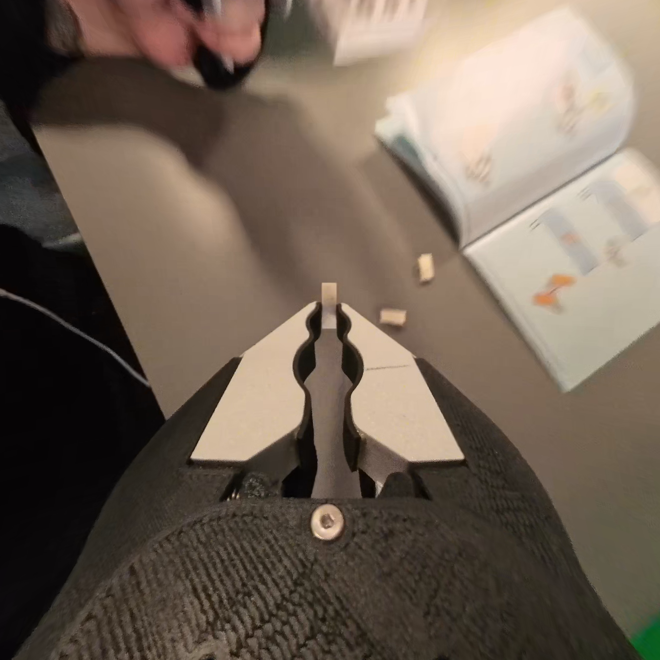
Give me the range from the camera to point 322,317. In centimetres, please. 15.0
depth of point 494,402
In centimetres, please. 19.3
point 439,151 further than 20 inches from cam no
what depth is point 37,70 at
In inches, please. 7.8
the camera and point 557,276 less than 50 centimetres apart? yes
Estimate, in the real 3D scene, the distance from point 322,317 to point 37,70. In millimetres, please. 276
